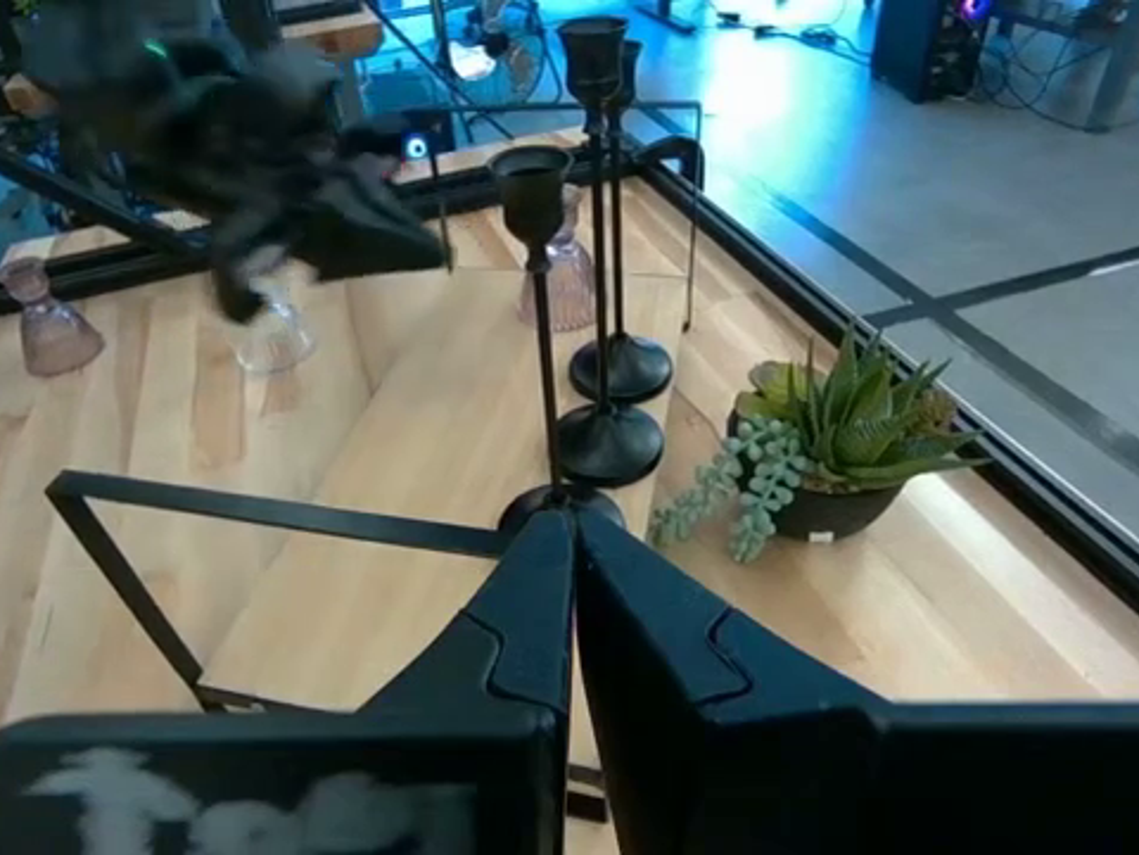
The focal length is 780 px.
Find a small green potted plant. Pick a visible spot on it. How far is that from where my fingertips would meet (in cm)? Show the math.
Where the fingertips would meet: pixel (584, 560), depth ≈ 10.9 cm
Small green potted plant: pixel (838, 431), depth ≈ 39.2 cm
Forward = object depth - fingertip depth = 39.2 - 10.9 = 28.3 cm
Right of the fingertips ≈ 15.7 cm
Down from the fingertips ≈ -1.7 cm
Straight-line distance = √(forward² + right² + down²) = √(28.3² + 15.7² + (-1.7)²) = 32.4 cm
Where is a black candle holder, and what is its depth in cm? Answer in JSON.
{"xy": [527, 169], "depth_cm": 35.9}
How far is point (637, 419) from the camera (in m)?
0.464
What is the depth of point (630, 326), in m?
0.626
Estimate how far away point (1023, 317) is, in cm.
199.5
